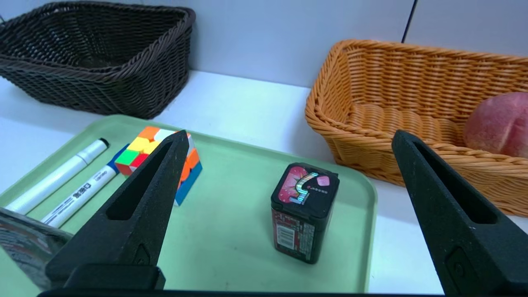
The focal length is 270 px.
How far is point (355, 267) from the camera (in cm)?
23.7
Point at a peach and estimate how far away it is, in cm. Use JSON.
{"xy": [496, 129], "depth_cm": 26.0}
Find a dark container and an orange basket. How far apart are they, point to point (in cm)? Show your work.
Dark container: at (305, 192), depth ≈ 19.7 cm
Orange basket: at (391, 86), depth ≈ 36.1 cm
Gap in the image plane ≈ 18.4 cm
Depth gap = 36.1 - 19.7 = 16.4 cm
Distance = √(gap in the image plane² + depth gap²) = √(18.4² + 16.4²) = 24.6 cm
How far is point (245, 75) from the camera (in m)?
0.468
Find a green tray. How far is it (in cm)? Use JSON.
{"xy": [219, 257], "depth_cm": 24.9}
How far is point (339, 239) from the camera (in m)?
0.256
